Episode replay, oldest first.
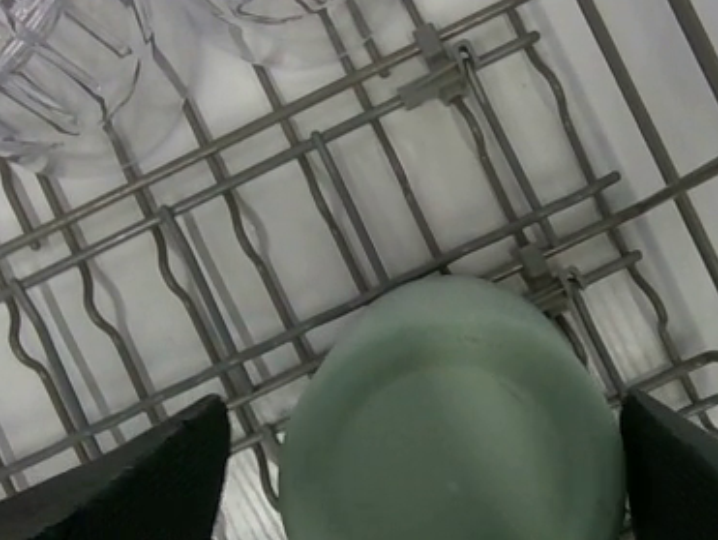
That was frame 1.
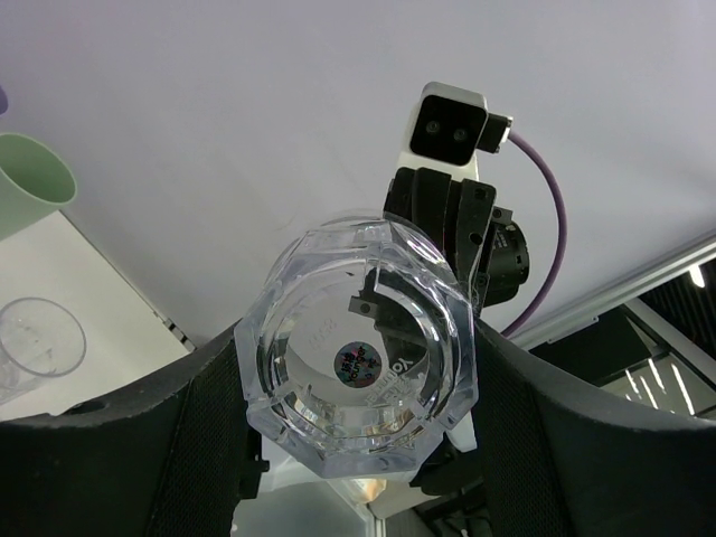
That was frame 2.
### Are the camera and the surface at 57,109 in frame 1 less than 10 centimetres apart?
No

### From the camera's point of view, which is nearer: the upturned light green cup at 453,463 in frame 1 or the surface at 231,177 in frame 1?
The upturned light green cup at 453,463 in frame 1, by the look of it.

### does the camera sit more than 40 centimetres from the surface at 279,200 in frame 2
Yes

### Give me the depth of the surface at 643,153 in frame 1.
It's 26.2 centimetres away.

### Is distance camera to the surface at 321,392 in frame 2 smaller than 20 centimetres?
Yes

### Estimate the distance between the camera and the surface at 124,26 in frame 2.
59.8 centimetres from the camera.

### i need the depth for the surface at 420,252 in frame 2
I'd say 12.7 centimetres.

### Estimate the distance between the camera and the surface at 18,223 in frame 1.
28.5 centimetres from the camera.

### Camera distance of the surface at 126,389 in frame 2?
Roughly 8.9 centimetres from the viewpoint.

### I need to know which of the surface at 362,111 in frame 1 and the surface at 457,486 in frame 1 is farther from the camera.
My answer is the surface at 362,111 in frame 1.

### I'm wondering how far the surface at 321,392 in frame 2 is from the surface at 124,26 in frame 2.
approx 68.0 centimetres

